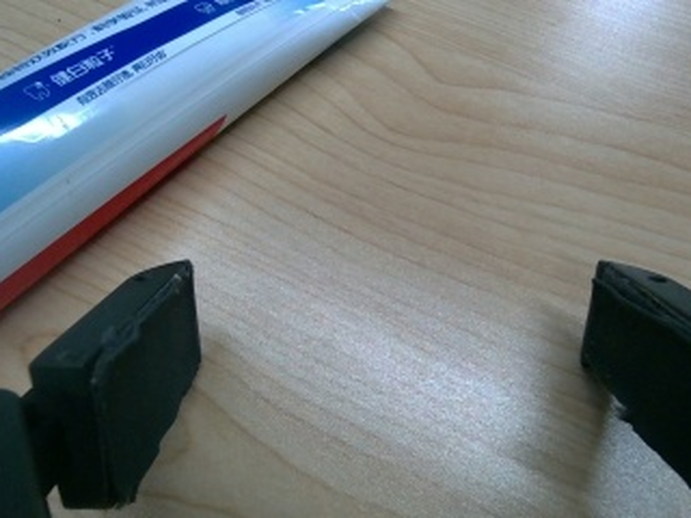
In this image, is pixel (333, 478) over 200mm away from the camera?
no
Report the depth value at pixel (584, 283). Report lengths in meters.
0.109m
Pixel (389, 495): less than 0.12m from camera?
yes
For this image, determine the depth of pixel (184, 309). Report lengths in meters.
0.083m
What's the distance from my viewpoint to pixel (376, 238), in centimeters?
11.5cm
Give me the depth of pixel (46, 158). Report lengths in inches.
3.7in
